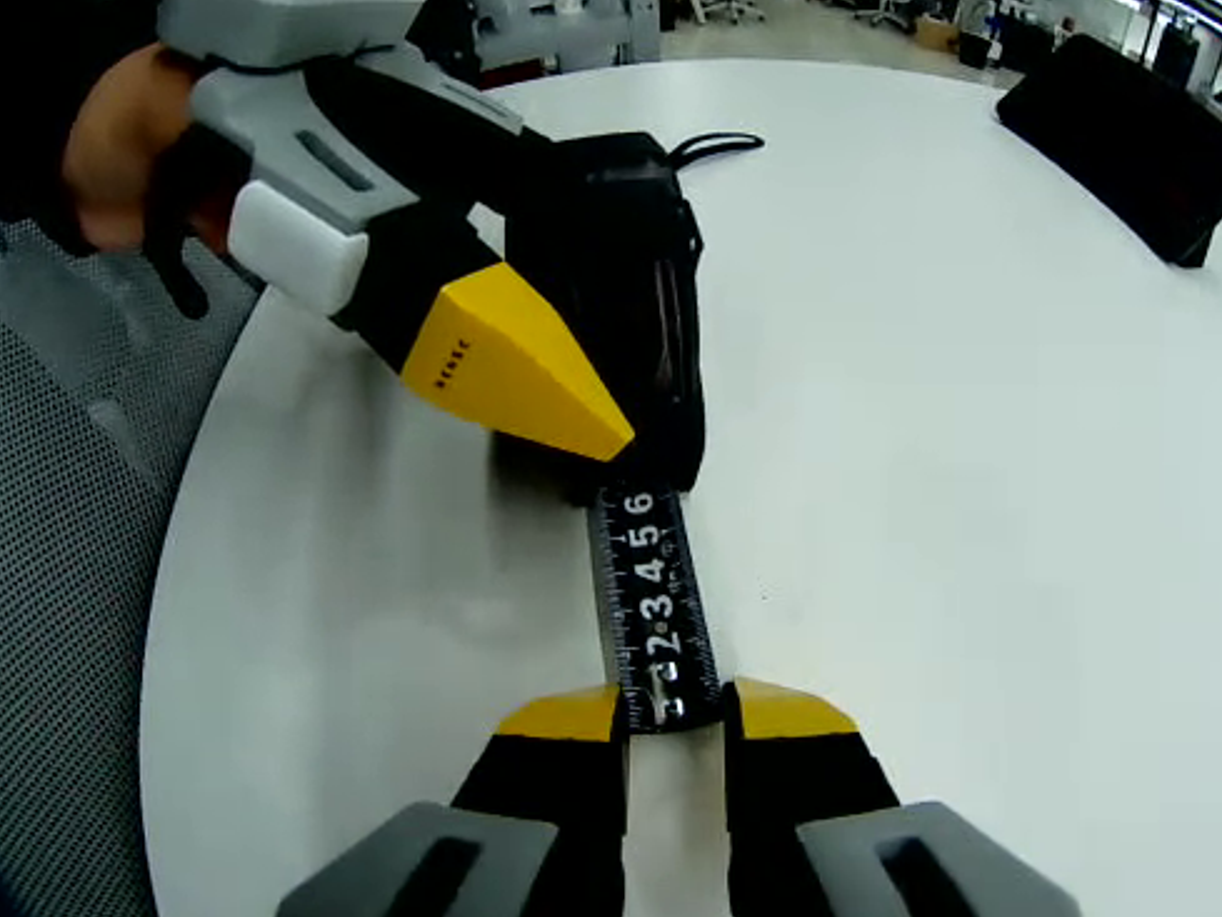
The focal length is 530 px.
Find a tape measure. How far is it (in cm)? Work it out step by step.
Position in the image: (648, 595)
Edges: (601, 618), (699, 597)
Span in pixels = sqrt((699 - 601)**2 + (618 - 597)**2) = 100 px
Actual span ~ 2.4 cm
Depth = focal length * actual span / span in pixels = 530 * 2.4 / 100 = 12.7 cm
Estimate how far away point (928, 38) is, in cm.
305.9
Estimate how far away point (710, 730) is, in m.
0.113
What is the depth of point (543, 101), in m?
0.358
